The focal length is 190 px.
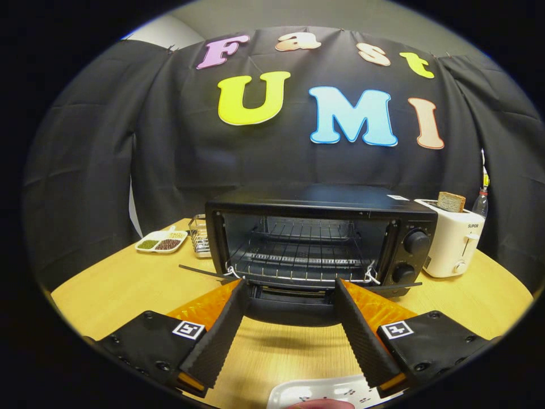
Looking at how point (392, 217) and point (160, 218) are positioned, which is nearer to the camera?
point (392, 217)

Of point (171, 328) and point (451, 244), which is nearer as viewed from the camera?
point (171, 328)

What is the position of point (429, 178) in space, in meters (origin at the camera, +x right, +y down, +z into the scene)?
(0.654, -0.140, 0.574)

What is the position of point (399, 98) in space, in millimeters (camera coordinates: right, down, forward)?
(531, -552, 544)

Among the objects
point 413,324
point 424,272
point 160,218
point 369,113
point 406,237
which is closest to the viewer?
point 413,324

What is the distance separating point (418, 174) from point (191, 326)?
2.782 ft

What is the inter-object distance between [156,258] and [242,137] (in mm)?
577

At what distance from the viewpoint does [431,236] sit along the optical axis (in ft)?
0.623

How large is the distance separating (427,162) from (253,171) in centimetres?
73.2

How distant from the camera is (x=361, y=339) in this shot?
6.2 cm

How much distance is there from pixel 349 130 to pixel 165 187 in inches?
33.44

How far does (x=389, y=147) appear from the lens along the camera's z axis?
59.2 centimetres

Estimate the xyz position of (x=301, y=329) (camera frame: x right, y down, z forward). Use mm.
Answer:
(33, 197, 200)

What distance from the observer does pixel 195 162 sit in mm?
744

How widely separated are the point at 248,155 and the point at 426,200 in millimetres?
636

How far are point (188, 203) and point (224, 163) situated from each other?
0.868 ft

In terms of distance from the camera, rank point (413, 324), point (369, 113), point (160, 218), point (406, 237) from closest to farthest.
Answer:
1. point (413, 324)
2. point (406, 237)
3. point (369, 113)
4. point (160, 218)

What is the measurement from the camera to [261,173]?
70.5 cm

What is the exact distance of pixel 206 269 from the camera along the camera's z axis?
0.363 metres

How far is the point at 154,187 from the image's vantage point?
799mm

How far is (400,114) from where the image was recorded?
557 millimetres

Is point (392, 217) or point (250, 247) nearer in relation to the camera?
point (392, 217)

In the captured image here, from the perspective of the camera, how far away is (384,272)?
22.0cm
